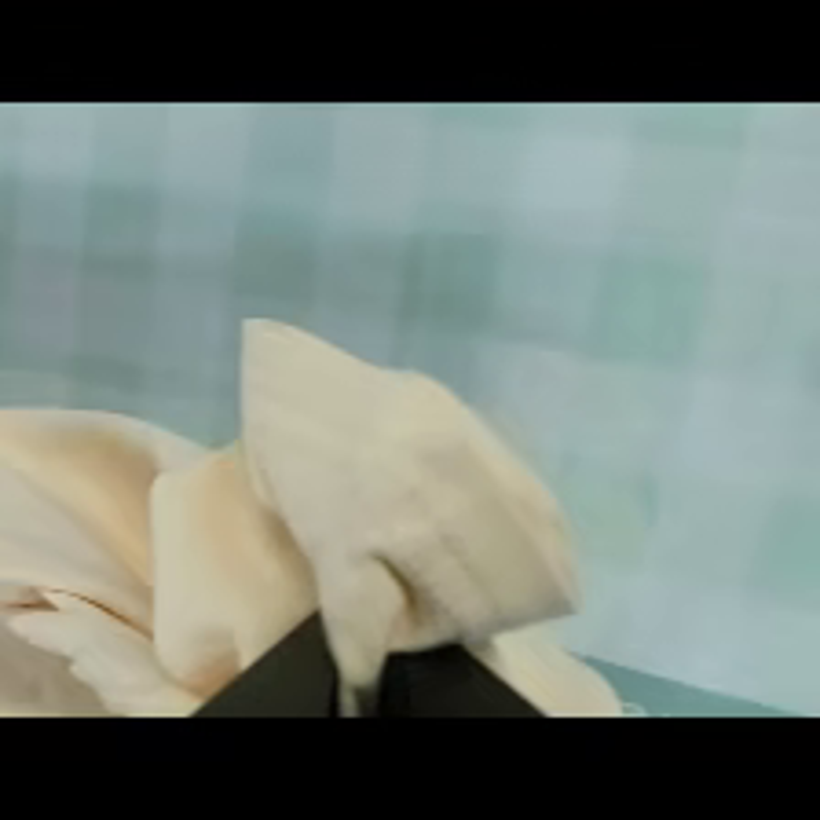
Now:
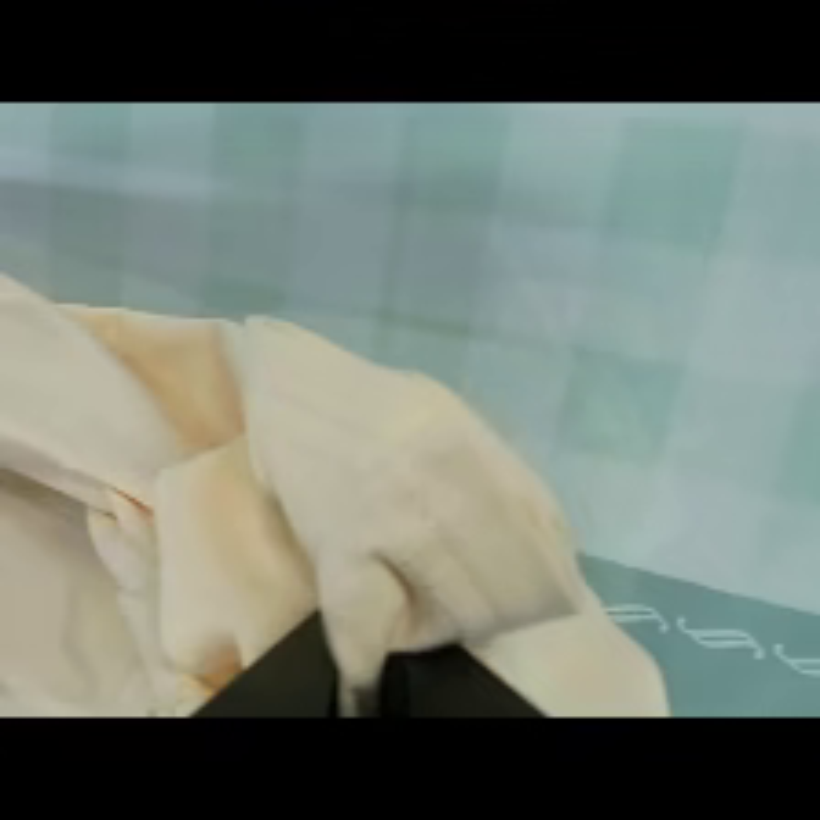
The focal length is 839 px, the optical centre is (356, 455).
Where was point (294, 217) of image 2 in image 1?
[305, 323]
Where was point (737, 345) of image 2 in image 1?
[713, 448]
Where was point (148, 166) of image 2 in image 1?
[172, 274]
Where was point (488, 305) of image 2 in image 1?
[483, 406]
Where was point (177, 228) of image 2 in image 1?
[196, 330]
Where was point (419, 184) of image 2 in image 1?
[420, 296]
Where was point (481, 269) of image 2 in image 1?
[477, 372]
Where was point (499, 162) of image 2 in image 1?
[493, 278]
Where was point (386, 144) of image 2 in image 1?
[390, 260]
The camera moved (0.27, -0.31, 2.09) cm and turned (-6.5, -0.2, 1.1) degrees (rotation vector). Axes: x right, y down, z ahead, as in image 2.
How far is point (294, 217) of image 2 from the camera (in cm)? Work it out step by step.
Same point in image 1: (305, 323)
Lens distortion: small
With the camera's turn undone = (305, 323) rotated by (6.5, 0.2, -1.1) degrees = (303, 224)
Disparity in x = 303 - 294 = 9 px, too small to triangulate
Estimated depth: about 34.3 cm
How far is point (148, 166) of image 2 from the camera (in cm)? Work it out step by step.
Same point in image 1: (172, 274)
Lens distortion: small
With the camera's turn undone = (172, 274) rotated by (6.5, 0.2, -1.1) degrees = (165, 175)
Disparity in x = 165 - 148 = 17 px
Pixels from centre = 165 - 356 = -191 px
Depth = (focal length * move right - pixels from centre * move ahead) / disparity = (839 * 0.27 - (-191) * 2.09) / 17 = (226.53 - (-399.19)) / 17 = 625.72 / 17 = 36.8 cm
